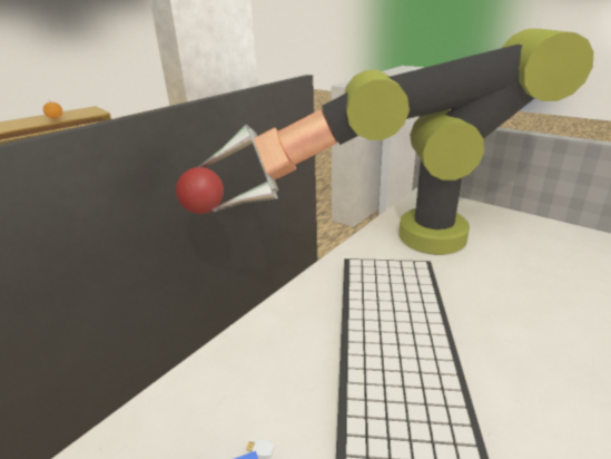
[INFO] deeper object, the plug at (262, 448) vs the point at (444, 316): the point at (444, 316)
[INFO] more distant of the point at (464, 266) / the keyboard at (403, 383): the point at (464, 266)
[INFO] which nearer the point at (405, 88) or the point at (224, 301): the point at (405, 88)
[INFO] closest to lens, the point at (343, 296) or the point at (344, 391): the point at (344, 391)
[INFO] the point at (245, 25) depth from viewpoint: 77 in
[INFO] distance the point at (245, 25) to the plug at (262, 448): 78 in
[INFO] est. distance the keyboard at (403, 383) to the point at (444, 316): 5 in
